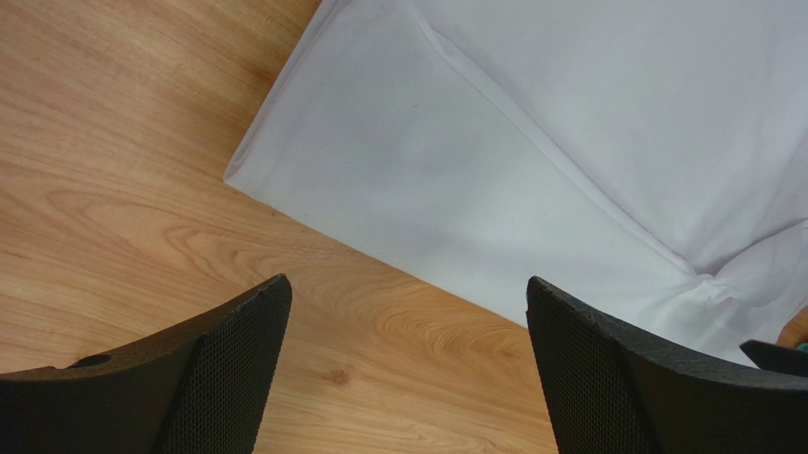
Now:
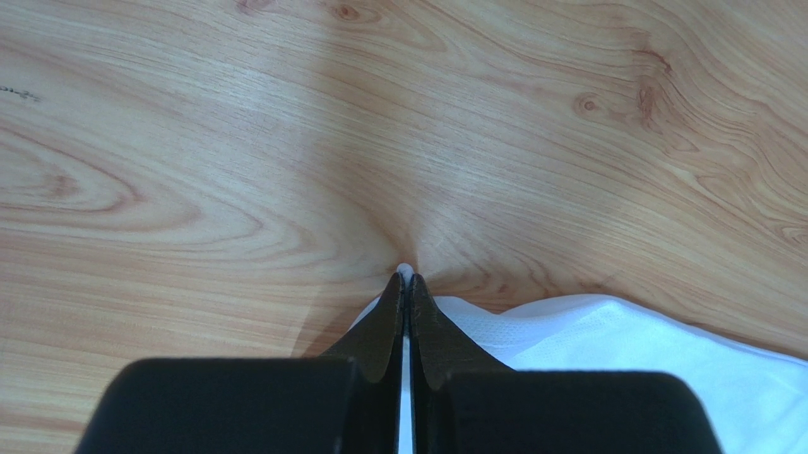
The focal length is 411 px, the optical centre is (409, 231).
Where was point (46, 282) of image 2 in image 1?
out of view
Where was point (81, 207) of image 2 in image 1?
out of view
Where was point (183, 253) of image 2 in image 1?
out of view
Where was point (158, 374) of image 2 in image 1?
on the gripper
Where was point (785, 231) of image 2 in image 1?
out of view
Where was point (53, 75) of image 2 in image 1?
out of view
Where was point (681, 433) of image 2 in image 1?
on the gripper
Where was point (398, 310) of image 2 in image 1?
on the gripper
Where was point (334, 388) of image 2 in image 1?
on the gripper
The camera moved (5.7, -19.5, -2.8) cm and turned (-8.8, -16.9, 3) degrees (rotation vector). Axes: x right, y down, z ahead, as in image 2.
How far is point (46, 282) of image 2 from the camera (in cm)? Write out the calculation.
Same point in image 1: out of view, so can't triangulate
Depth ≈ 13.4 cm
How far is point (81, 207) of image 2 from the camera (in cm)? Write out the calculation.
Same point in image 1: out of view, so can't triangulate
Depth ≈ 12.2 cm
